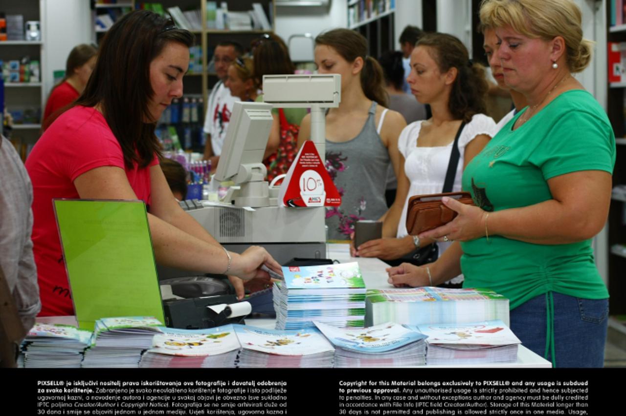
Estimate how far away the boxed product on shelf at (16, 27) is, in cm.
825.8
